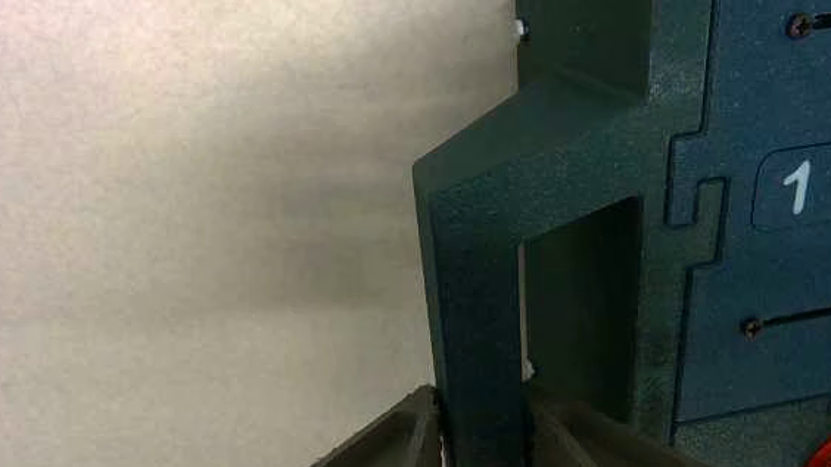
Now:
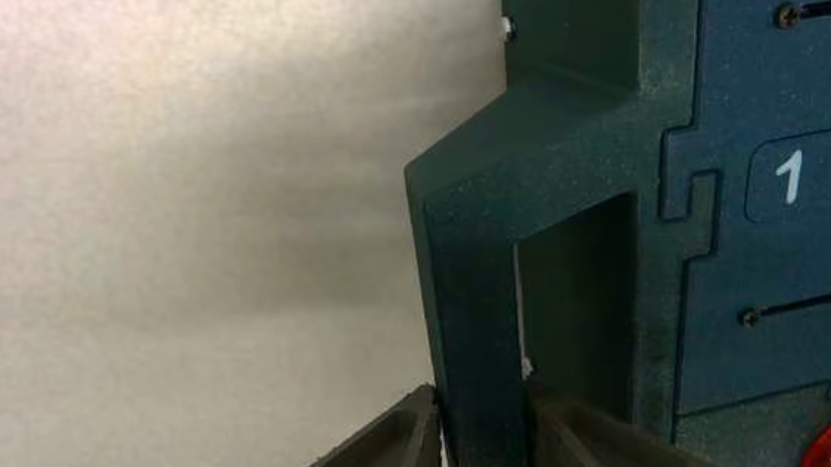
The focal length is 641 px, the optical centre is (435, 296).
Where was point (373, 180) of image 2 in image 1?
[380, 179]
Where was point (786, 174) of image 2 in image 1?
[793, 184]
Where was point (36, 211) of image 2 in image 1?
[43, 207]
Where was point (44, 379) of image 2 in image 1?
[50, 374]
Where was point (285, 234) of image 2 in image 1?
[291, 234]
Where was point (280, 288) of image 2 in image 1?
[286, 287]
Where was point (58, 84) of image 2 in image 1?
[67, 81]
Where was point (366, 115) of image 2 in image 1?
[374, 116]
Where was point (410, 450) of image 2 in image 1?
on the gripper
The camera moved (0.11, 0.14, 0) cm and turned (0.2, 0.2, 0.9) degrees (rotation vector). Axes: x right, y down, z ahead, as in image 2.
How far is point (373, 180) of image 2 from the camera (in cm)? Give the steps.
Same point in image 1: (380, 179)
Lens distortion: small
Corrected for the turn = (380, 179) rotated by (-0.2, -0.2, -0.9) degrees = (376, 182)
Disparity in x = 376 - 373 = 3 px, too small to triangulate
Depth by eye: about 19.0 cm
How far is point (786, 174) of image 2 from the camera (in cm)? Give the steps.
Same point in image 1: (793, 184)
Lens distortion: small
Corrected for the turn = (793, 184) rotated by (-0.2, -0.2, -0.9) degrees = (788, 181)
Disparity in y = 181 - 174 = 7 px, too small to triangulate
Depth by eye: about 10.7 cm
